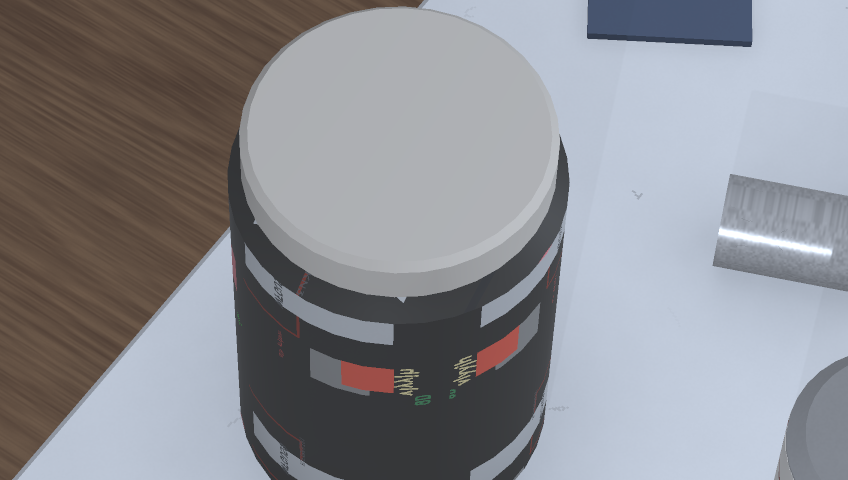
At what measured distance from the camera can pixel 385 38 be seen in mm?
800

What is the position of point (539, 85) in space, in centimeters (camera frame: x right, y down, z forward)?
(2.8, -3.8, 79.4)

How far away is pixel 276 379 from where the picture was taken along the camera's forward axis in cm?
82.9

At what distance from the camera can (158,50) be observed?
183.1 centimetres

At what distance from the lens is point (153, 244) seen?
69.39 inches

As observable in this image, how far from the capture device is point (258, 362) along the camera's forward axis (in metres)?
0.83

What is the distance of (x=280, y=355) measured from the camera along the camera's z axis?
816 millimetres

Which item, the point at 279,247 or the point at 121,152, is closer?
the point at 279,247

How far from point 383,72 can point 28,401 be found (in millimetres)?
945

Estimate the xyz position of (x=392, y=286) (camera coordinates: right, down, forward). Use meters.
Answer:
(-0.008, 0.011, 0.771)

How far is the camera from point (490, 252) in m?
0.77

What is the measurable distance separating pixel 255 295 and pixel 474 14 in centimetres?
19.6

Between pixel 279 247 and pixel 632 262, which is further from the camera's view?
pixel 632 262

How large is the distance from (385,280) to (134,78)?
106.7 cm

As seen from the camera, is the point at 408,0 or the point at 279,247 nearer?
the point at 279,247

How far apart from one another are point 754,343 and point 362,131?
0.583 ft

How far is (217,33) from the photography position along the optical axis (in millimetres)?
1838

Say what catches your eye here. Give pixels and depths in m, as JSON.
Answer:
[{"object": "jar", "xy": [396, 251], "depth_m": 0.767}]
